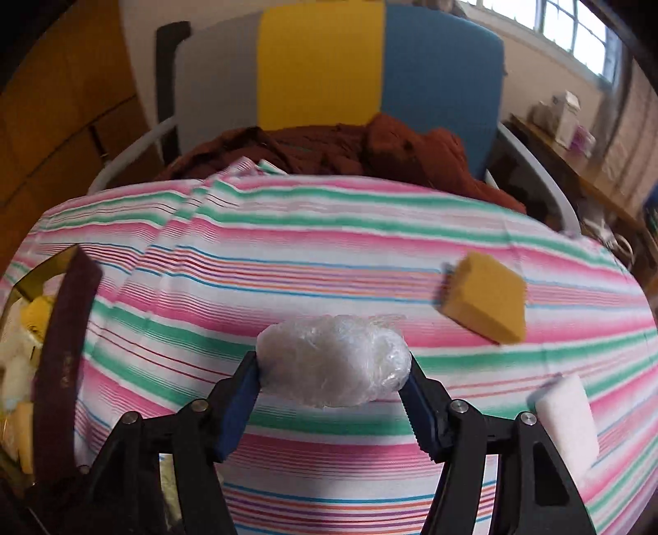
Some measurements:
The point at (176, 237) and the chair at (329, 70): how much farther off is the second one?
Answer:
28.6 centimetres
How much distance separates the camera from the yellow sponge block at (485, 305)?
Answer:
15.7 centimetres
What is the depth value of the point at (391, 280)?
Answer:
20.7 centimetres
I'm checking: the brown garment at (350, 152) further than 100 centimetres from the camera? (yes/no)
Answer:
no
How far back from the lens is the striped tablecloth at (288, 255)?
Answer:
22.2 centimetres
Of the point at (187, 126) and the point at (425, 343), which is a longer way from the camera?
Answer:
the point at (187, 126)
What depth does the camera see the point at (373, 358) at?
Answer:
9.5 centimetres
